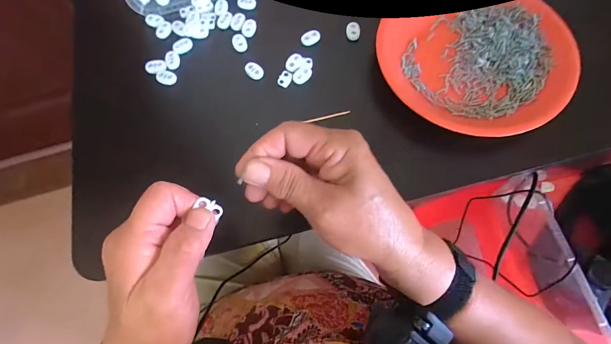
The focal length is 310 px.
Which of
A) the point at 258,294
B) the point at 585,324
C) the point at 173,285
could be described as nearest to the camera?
the point at 173,285

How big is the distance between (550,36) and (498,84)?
0.07 m

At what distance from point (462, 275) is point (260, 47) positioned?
0.30 meters

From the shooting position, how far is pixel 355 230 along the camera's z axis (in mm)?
189

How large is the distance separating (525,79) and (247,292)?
38.0 cm

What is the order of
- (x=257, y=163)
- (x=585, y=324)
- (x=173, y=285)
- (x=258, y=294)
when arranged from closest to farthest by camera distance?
(x=173, y=285)
(x=257, y=163)
(x=258, y=294)
(x=585, y=324)

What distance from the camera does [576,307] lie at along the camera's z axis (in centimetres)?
46.7

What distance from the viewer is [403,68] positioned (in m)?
0.34

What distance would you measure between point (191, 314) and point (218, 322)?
174 millimetres

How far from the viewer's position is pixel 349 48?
0.37 meters

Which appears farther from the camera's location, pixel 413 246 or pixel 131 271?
pixel 413 246

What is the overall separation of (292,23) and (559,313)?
1.901 ft

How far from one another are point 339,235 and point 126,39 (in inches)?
22.79

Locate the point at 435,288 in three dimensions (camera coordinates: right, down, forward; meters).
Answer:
(0.087, 0.078, 0.210)

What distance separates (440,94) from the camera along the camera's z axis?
1.075 feet

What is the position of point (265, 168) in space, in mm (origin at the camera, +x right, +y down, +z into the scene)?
(-25, -2, 195)

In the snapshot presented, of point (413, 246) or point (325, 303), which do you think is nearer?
point (413, 246)

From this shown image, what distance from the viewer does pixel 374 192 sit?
189 millimetres

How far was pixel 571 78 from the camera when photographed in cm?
30.2

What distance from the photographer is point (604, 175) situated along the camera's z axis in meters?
0.56

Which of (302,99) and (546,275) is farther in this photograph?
(546,275)

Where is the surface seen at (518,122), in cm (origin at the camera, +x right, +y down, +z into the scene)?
(20.0, -4.6, 29.4)

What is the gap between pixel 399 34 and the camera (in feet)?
1.15
